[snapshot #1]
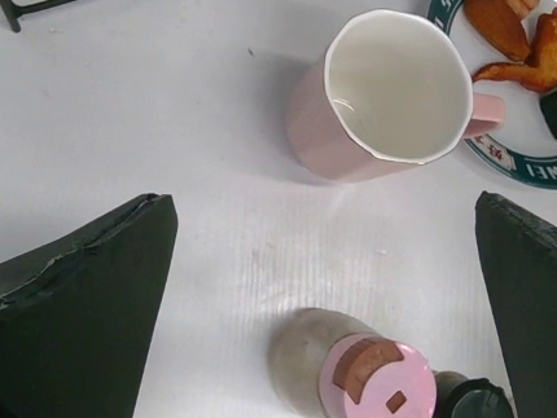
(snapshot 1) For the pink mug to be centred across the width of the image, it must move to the left.
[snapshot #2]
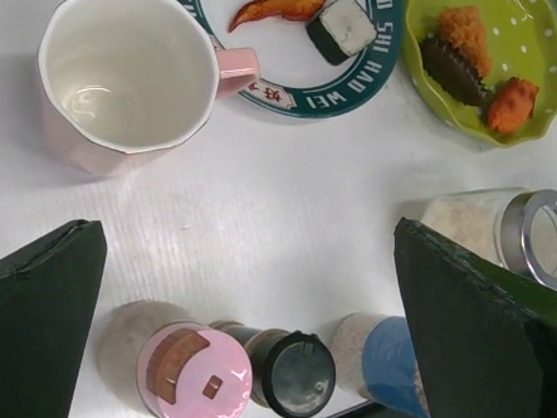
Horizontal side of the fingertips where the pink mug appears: left
